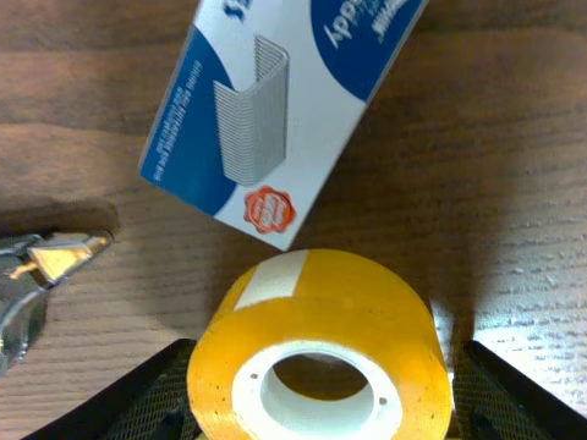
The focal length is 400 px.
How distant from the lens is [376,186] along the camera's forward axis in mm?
81

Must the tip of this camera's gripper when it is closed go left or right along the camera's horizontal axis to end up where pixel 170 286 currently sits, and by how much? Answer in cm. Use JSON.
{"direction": "left", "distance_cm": 3.7}

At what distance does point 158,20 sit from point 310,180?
4.3 cm

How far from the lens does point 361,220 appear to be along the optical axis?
0.09m

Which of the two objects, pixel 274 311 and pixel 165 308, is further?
pixel 165 308

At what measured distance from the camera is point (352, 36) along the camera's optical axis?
0.189ft

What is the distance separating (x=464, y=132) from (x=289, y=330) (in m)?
0.05

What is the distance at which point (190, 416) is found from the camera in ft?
0.30

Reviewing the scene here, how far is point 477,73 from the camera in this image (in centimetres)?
7.0

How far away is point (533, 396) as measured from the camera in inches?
2.47

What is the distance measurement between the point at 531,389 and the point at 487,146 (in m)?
0.04

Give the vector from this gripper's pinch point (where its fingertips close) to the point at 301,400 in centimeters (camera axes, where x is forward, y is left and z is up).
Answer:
(0.2, 0.5, -1.0)

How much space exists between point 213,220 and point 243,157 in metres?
0.03

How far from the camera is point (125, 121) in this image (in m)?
0.09

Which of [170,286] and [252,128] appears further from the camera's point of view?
[170,286]

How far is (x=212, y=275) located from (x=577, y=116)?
0.08 m

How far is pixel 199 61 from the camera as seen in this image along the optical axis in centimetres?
6.3

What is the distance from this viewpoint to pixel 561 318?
8.5 centimetres

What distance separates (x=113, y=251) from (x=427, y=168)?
0.07m

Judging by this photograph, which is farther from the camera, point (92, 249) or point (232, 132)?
point (92, 249)

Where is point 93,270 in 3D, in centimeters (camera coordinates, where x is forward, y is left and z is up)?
(10.2, 4.9, -1.3)

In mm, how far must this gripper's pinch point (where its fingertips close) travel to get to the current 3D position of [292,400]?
12

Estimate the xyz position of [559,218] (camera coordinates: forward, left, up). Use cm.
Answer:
(7.7, -5.5, 0.0)

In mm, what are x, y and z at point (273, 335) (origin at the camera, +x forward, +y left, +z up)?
(74, 4, -21)
